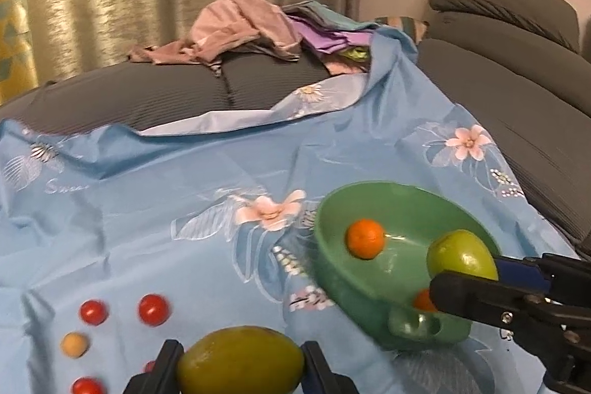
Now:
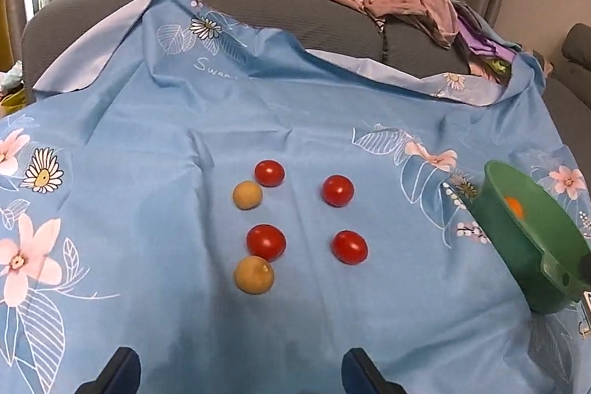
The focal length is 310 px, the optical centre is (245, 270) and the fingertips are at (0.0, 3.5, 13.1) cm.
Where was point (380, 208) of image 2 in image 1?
[208, 303]
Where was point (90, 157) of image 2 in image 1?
out of view
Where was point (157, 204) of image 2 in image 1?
[9, 376]
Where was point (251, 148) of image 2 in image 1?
[78, 286]
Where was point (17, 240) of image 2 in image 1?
out of view
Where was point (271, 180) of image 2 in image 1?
[94, 319]
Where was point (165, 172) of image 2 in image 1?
[11, 343]
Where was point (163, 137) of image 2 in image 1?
[9, 305]
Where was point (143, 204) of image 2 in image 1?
[2, 376]
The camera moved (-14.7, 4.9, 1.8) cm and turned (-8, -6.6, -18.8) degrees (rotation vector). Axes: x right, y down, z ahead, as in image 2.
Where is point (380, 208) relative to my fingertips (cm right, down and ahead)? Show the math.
Same point in image 1: (208, 303)
Lens distortion: too large to triangulate
Depth by eye ≈ 29.8 cm
Right of the camera ≈ 14.1 cm
Down from the camera ≈ -6.5 cm
Offset = (right, down, depth) - fingertips = (14.1, -6.5, 29.8) - (0.0, 3.5, 13.1) = (14.1, -10.0, 16.7) cm
If I closed now, would that point be between the fingertips? no
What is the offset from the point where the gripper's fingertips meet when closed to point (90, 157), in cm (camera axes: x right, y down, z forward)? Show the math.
Same point in image 1: out of view, so can't triangulate
Depth by eye ≈ 27.0 cm
Right of the camera ≈ -15.7 cm
Down from the camera ≈ -11.4 cm
Offset = (right, down, depth) - fingertips = (-15.7, -11.4, 27.0) - (0.0, 3.5, 13.1) = (-15.7, -14.9, 13.9) cm
If I closed now, would that point be between the fingertips? no
